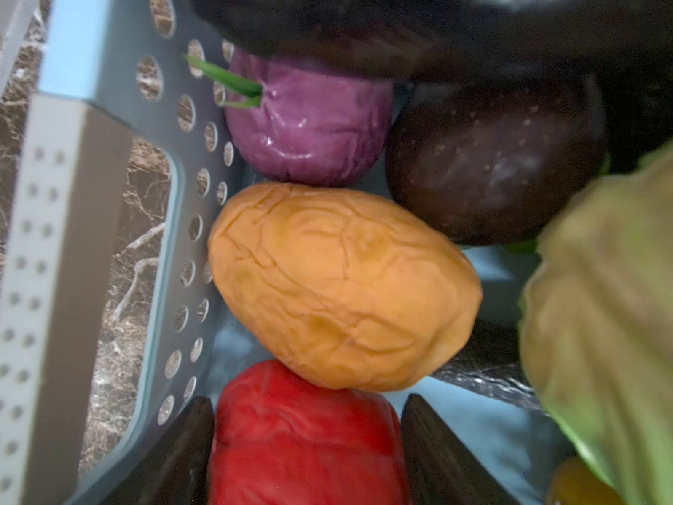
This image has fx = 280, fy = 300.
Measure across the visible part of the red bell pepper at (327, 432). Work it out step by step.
True size ≈ 5.7 cm
Edges: (215, 432), (400, 432)
Size in pixels = 400 - 215 = 185 px
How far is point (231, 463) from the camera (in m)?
0.078
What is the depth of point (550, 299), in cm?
6.4
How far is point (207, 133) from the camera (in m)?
0.090
